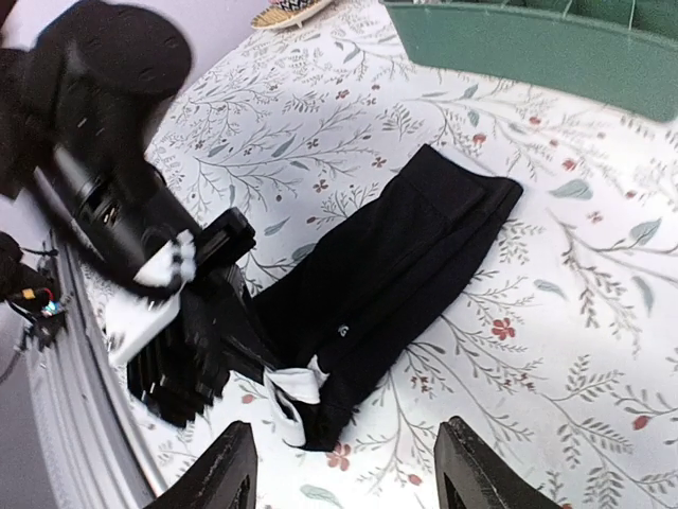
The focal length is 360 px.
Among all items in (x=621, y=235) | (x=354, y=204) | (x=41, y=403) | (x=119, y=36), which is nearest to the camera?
(x=119, y=36)

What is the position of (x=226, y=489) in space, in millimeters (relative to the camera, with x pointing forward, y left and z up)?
(68, 27, -55)

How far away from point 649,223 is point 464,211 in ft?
0.445

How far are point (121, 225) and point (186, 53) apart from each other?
9.1cm

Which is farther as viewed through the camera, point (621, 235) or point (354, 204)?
point (354, 204)

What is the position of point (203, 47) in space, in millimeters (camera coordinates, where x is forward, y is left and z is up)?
(637, 287, 428)

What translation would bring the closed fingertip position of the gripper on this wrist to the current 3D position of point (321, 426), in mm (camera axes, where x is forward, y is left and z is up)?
(96, 12, -47)

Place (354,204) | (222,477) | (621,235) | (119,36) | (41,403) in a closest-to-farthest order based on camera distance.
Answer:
(222,477)
(119,36)
(621,235)
(354,204)
(41,403)

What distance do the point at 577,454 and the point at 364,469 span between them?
12.0cm

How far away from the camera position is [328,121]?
1.178ft

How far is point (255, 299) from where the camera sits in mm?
250

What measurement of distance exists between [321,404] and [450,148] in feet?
0.707

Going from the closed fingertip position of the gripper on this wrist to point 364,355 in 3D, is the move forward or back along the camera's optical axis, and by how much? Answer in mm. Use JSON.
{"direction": "forward", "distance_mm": 112}

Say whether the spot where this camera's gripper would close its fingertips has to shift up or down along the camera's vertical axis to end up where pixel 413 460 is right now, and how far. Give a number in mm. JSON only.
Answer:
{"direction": "down", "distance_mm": 64}

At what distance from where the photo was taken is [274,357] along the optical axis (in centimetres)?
20.2

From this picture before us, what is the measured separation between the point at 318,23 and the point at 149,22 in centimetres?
50.3

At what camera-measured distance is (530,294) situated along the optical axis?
0.647 feet

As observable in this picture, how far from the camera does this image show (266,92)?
1.483ft

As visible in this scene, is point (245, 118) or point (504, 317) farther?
point (245, 118)

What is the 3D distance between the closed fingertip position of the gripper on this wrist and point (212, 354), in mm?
49

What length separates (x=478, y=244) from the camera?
213mm

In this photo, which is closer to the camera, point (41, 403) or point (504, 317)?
point (504, 317)

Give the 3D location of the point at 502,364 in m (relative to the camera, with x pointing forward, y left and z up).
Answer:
(0.184, -0.092, -0.064)

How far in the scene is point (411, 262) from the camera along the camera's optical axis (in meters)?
0.218

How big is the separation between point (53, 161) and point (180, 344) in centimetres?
13.6

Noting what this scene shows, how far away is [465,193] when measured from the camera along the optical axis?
221 mm

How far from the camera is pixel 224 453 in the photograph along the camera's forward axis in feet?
0.237
